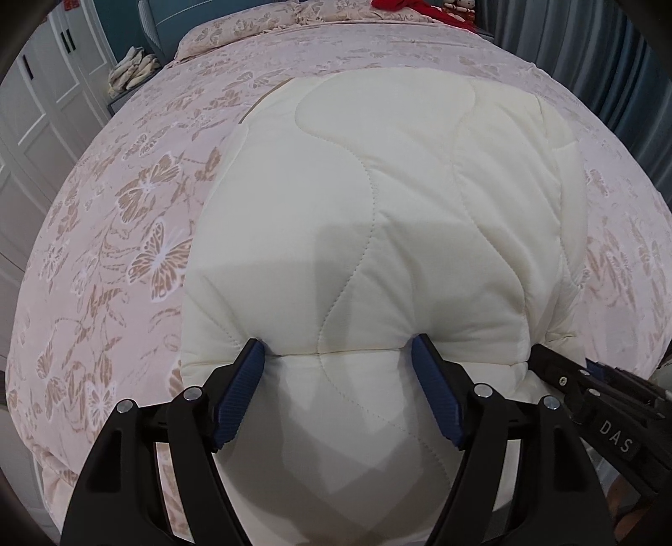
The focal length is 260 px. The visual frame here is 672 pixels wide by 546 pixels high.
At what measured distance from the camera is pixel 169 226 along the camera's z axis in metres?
0.244

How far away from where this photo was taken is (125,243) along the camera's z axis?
0.797ft

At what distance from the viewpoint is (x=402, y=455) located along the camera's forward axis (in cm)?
8.5

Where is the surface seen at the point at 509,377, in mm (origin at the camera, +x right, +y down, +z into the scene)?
(92, 55, 107)

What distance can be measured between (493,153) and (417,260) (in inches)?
2.67

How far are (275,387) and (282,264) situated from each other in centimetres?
5.6

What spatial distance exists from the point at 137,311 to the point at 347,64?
574 millimetres

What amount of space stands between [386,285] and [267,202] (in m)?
0.066

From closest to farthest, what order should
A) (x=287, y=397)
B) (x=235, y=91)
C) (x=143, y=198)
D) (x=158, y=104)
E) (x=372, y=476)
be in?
(x=372, y=476), (x=287, y=397), (x=143, y=198), (x=235, y=91), (x=158, y=104)

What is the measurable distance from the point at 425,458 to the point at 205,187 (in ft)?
1.043

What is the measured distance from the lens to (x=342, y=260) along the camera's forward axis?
0.105 meters

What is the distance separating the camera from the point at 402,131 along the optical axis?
110 mm

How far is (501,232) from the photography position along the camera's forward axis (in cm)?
9.6

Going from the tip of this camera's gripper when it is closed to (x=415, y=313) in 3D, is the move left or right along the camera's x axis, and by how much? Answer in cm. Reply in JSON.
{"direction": "right", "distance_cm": 3.5}

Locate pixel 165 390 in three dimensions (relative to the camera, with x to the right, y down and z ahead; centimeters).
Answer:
(-13.7, 9.5, 16.0)

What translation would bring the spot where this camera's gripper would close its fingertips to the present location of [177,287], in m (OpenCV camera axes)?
(-0.145, -0.021, 0.075)

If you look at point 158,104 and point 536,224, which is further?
point 158,104

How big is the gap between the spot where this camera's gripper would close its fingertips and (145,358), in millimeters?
178

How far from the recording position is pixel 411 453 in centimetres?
8.5

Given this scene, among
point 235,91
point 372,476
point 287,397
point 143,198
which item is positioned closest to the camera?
point 372,476

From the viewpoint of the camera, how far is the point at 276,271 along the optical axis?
10.9cm

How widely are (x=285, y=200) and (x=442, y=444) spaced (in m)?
0.128

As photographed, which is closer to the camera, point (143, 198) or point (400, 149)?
point (400, 149)

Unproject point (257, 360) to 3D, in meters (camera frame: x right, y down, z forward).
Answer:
(-0.034, 0.038, 0.106)

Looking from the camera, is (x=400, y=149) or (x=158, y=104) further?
(x=158, y=104)

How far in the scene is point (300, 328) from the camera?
11.0cm

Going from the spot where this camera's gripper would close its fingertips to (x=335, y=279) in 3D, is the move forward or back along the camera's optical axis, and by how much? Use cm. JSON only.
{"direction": "back", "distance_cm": 2.4}
